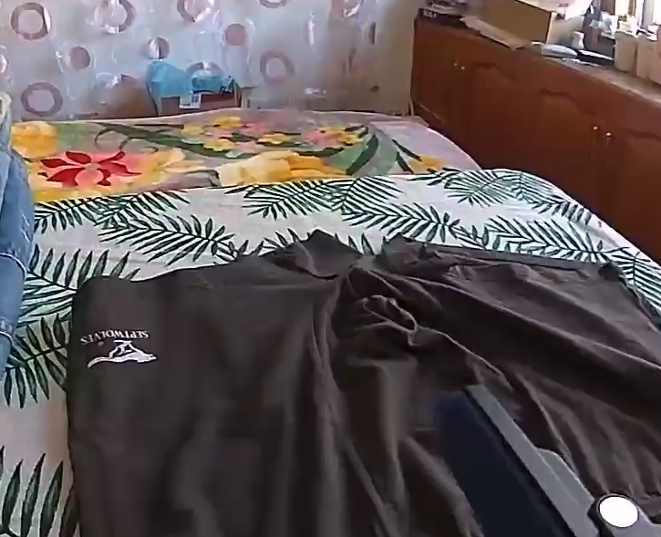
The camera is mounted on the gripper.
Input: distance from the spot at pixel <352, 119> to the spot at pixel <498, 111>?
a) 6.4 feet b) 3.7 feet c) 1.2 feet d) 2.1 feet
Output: d
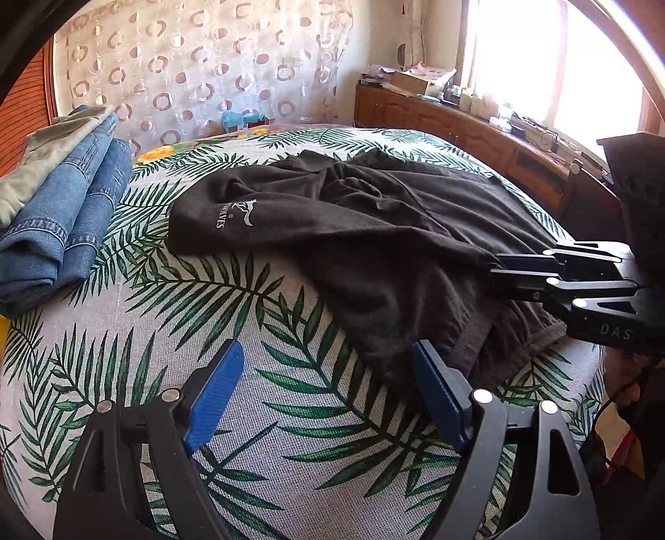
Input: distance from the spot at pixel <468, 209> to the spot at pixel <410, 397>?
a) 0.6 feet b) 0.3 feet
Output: a
